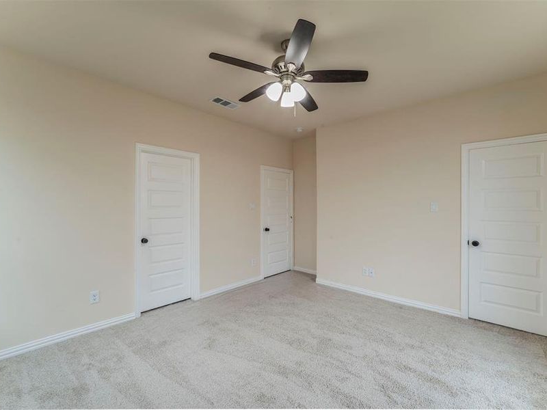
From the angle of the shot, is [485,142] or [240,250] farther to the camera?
[240,250]

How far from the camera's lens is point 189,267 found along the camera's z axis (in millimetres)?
3615

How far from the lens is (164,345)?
8.05ft

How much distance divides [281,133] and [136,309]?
355cm

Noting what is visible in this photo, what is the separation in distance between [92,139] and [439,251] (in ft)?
13.7

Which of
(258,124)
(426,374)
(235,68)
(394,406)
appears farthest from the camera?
(258,124)

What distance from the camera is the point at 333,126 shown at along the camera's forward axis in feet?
13.7

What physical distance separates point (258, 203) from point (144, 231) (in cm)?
194

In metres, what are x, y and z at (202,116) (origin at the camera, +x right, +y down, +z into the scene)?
(-1.01, -1.27, 3.71)

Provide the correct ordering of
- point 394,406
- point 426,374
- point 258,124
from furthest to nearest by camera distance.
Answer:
point 258,124 → point 426,374 → point 394,406

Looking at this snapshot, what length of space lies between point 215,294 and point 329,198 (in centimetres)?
232

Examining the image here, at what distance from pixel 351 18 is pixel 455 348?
294cm

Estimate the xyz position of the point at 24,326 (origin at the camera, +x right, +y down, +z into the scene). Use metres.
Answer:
(-2.24, 1.10, 2.36)

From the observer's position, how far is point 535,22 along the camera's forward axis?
1.86m

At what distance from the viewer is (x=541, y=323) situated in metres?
2.56

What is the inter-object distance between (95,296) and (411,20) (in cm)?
381

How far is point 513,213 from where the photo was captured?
270cm

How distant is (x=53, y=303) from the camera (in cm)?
251

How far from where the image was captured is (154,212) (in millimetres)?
3263

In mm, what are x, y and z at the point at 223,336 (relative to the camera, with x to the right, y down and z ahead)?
(-505, 1328, 2610)

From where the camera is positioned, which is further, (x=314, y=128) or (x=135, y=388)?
(x=314, y=128)

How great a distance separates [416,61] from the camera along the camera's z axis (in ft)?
7.76

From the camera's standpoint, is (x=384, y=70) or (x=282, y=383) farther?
(x=384, y=70)
